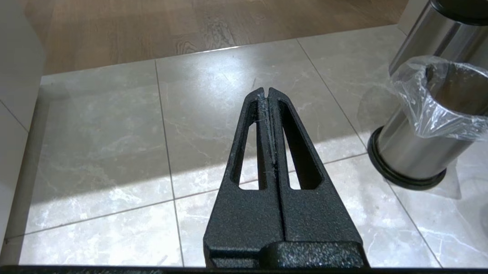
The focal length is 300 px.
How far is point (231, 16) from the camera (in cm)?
147.4
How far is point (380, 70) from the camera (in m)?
1.211
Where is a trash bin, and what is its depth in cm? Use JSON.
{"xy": [450, 115], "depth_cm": 63.5}
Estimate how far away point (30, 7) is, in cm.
148.8
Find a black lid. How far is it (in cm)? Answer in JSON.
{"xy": [462, 6], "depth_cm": 92.8}
